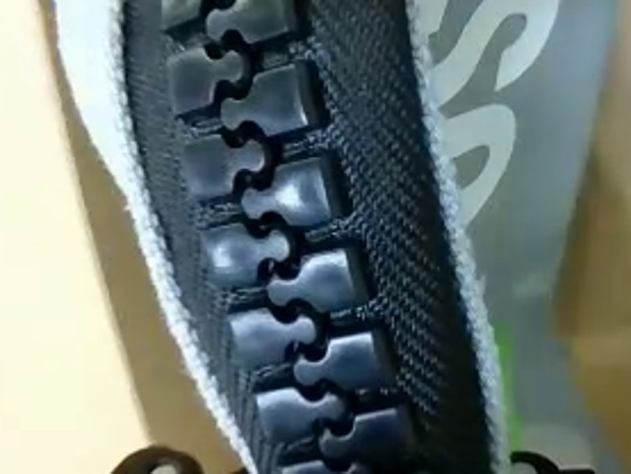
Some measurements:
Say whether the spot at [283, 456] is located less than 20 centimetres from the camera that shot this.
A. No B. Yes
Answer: B
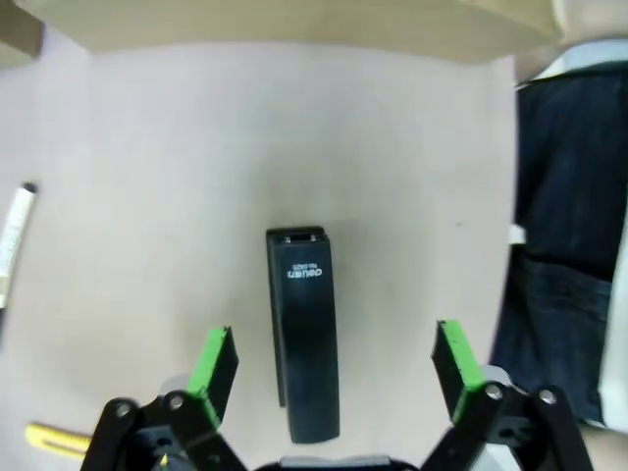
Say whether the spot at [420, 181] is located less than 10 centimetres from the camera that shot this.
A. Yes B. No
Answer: B
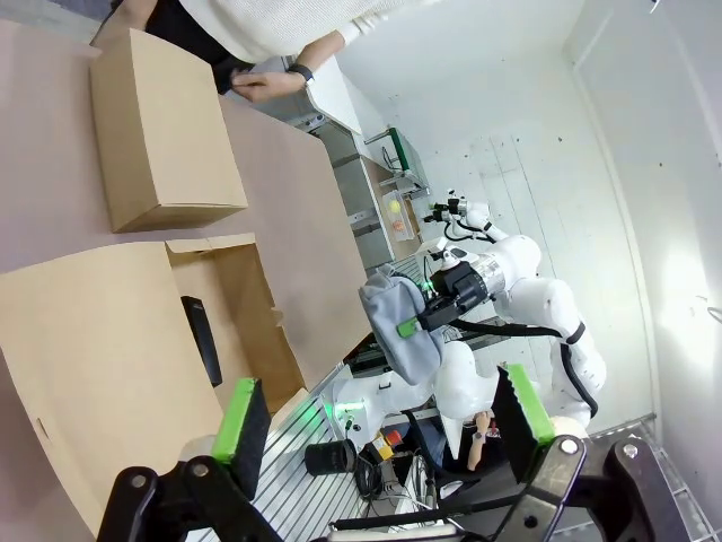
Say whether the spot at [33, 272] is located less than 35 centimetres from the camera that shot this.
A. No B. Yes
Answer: B
